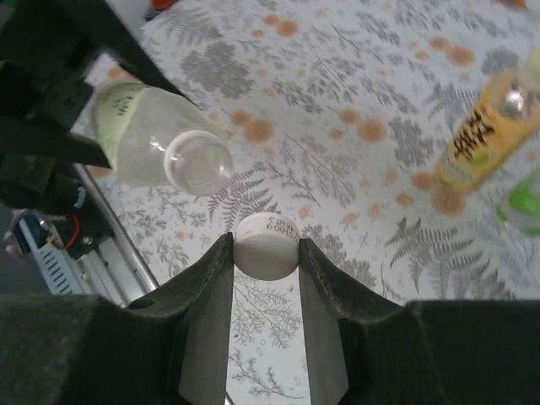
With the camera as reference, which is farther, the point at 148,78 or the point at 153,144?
the point at 148,78

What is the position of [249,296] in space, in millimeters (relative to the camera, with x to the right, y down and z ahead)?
(-5, 23, 81)

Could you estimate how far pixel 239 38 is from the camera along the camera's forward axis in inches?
24.02

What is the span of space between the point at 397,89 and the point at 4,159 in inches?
21.58

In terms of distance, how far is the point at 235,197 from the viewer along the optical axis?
0.489 m

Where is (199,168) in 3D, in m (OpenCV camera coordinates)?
(-0.033, -0.015, 0.152)

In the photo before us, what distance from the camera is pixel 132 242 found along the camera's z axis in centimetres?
49.2

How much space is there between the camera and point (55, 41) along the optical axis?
0.194 m

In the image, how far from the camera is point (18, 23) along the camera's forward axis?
0.168 m

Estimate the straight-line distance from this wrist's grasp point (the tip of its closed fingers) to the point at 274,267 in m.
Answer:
0.013

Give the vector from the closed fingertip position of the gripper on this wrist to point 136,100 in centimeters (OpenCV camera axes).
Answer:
(-6.6, -7.0, 1.7)

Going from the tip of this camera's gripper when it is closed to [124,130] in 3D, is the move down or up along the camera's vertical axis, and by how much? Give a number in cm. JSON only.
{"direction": "up", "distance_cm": 5.4}

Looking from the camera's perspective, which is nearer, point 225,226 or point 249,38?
point 225,226

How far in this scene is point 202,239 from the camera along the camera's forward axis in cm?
47.3

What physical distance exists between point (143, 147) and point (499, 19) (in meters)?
0.632

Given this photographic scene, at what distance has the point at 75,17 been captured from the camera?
0.581 ft

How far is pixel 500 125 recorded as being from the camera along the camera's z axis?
0.299 m

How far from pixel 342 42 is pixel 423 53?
0.133 m

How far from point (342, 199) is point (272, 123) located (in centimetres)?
16.8

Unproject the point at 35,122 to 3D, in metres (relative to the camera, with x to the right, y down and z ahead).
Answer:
(-0.137, -0.045, 0.190)

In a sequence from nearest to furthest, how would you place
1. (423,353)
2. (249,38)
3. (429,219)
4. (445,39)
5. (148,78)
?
(423,353)
(148,78)
(429,219)
(445,39)
(249,38)

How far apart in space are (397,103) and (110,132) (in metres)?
0.446

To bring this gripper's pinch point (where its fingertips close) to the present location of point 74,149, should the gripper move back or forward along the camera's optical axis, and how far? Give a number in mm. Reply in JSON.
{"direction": "forward", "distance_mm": 63}

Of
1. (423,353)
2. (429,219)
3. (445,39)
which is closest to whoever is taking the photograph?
(423,353)

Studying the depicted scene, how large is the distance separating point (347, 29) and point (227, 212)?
0.384 meters

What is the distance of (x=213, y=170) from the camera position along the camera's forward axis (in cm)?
15.5

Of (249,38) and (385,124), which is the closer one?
(385,124)
